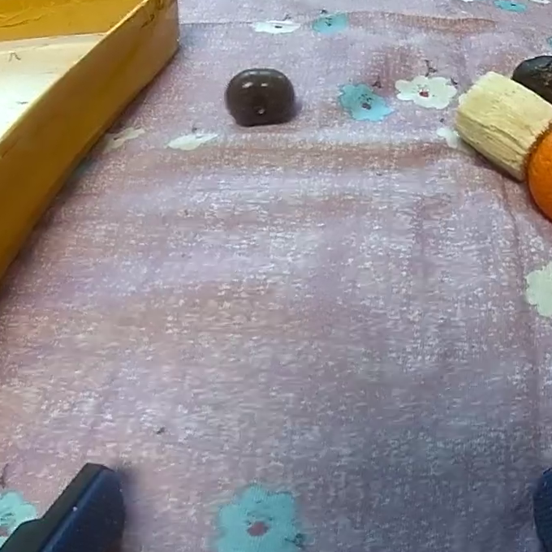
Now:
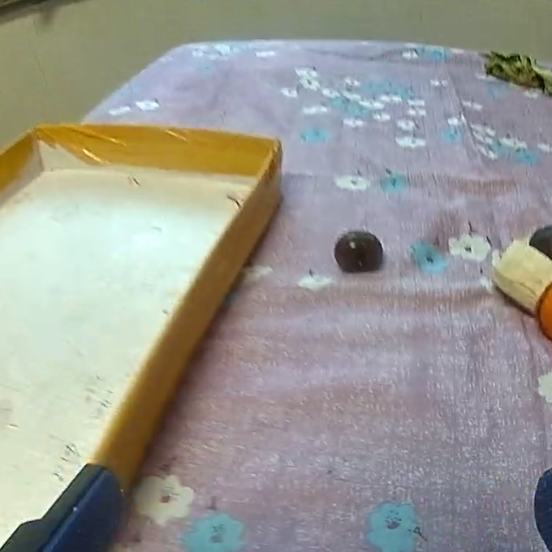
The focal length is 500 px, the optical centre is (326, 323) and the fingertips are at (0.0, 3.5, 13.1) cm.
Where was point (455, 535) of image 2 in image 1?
[367, 551]
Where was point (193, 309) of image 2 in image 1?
out of view
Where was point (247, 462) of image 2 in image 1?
[53, 411]
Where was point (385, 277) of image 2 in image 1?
[297, 128]
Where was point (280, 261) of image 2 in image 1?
[157, 120]
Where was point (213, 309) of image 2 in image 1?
[45, 187]
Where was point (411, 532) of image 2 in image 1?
[287, 544]
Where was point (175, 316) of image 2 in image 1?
out of view
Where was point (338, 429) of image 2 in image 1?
[186, 356]
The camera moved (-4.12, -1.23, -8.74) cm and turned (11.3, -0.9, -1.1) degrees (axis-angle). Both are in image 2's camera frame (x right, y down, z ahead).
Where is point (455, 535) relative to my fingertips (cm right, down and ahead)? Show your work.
In image 1: (367, 551)
Lens distortion: noticeable, but triangulation still works here
With the camera's turn undone = (367, 551) rotated by (-11.3, 0.9, 1.1) degrees = (374, 685)
Disparity in y = 685 - 535 = 150 px
Pixels from centre = 685 - 323 = 362 px
Depth = (focal length * move down - pixels from centre * move ahead) / disparity = (500 * (-1.23) - 362 * (-8.74)) / 150 = (-615 - (-3163.88)) / 150 = 2548.88 / 150 = 17.0 cm
Right of the camera ≈ 4.8 cm
Down from the camera ≈ 7.9 cm
Offset = (right, down, depth) - fingertips = (4.8, 7.9, 17.0) - (0.0, 3.5, 13.1) = (4.8, 4.4, 3.9) cm
Between the fingers? no
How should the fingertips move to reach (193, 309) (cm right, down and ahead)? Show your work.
In image 1: out of view, so can't triangulate
Depth by eye ≈ 22.2 cm
Right of the camera ≈ -6.1 cm
Down from the camera ≈ -0.6 cm
Offset = (right, down, depth) - fingertips = (-6.1, -0.6, 22.2) - (0.0, 3.5, 13.1) = (-6.1, -4.1, 9.1) cm
Between the fingers? no
